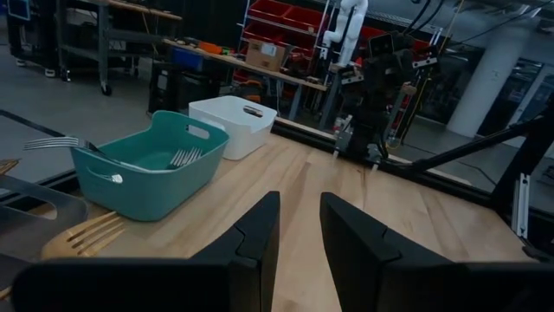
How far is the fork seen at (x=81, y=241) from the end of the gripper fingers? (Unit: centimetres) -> 19.1 cm
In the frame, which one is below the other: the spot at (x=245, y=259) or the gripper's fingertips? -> the spot at (x=245, y=259)
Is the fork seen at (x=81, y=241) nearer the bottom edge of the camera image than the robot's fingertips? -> yes
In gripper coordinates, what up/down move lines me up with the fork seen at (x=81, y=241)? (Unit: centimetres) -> 7.4 cm down
